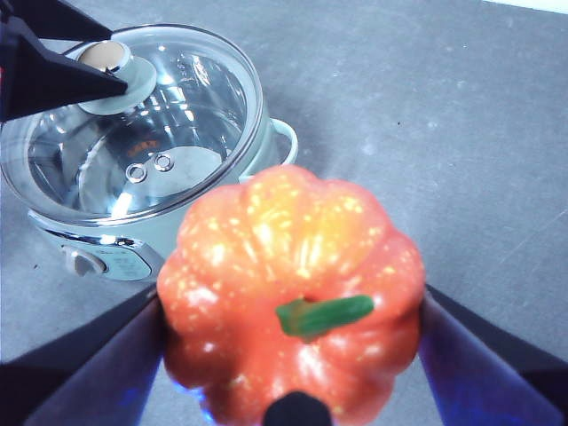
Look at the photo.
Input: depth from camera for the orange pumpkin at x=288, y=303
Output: 9.6 centimetres or so.
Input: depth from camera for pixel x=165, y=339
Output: 10.7 centimetres or so.
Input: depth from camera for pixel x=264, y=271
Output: 9.6 centimetres or so.
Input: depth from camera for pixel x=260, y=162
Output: 35.7 centimetres or so.
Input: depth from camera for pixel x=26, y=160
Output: 37.3 centimetres or so.
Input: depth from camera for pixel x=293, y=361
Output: 9.4 centimetres or so.
